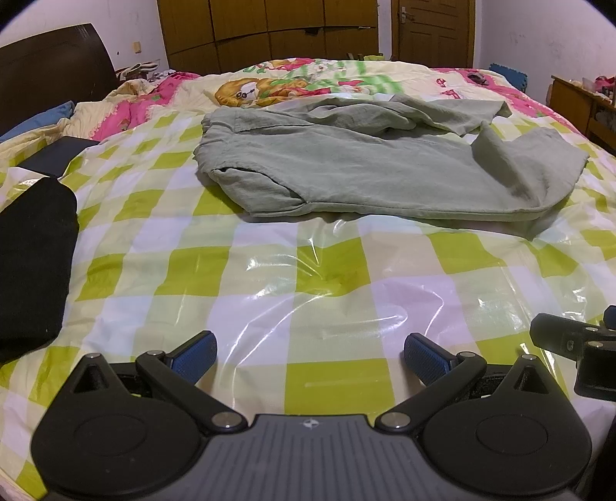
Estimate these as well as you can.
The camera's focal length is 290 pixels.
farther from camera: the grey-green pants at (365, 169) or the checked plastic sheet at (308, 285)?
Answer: the grey-green pants
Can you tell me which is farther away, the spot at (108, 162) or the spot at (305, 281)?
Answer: the spot at (108, 162)
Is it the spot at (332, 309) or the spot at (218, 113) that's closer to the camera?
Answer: the spot at (332, 309)
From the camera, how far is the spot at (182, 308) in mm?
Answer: 193 millimeters
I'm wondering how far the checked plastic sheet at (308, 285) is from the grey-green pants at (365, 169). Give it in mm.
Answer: 162 millimeters
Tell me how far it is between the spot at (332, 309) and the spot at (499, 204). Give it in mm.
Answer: 224 millimeters
